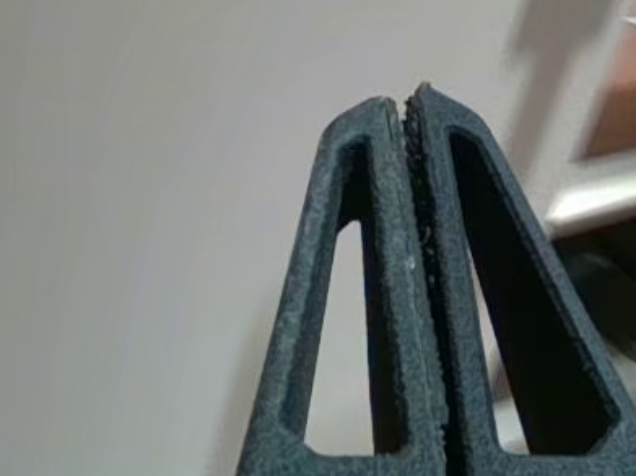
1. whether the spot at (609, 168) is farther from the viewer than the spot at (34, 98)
yes
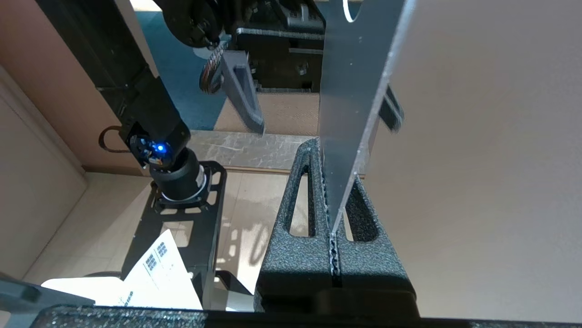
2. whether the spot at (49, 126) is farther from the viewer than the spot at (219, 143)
no
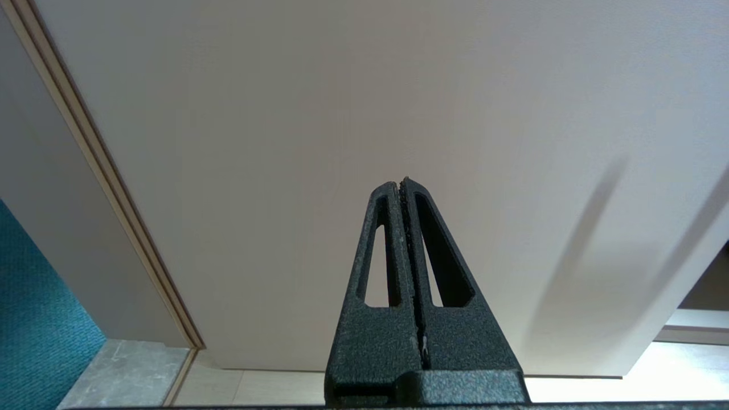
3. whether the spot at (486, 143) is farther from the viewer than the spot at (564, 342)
no
